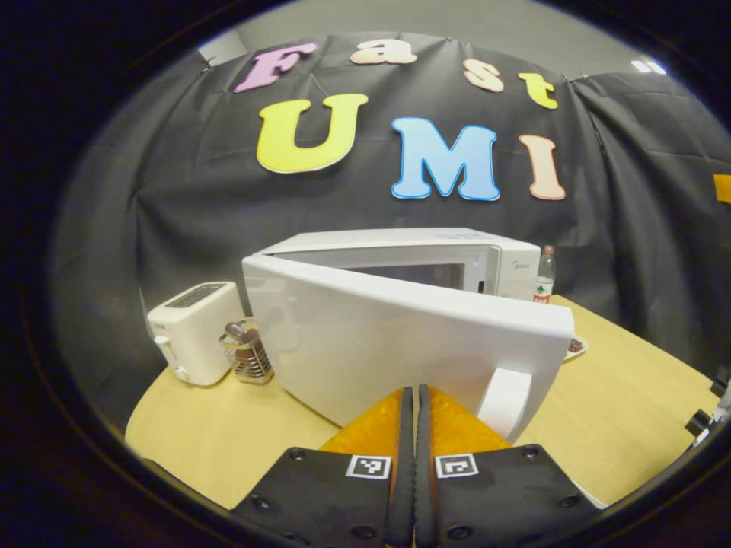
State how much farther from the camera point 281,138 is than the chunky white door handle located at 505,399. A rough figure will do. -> Approx. 512 mm.
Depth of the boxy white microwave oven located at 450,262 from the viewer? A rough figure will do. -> Approx. 313 mm.
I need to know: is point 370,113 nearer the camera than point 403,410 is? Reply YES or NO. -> NO.
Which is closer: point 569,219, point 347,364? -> Point 347,364.
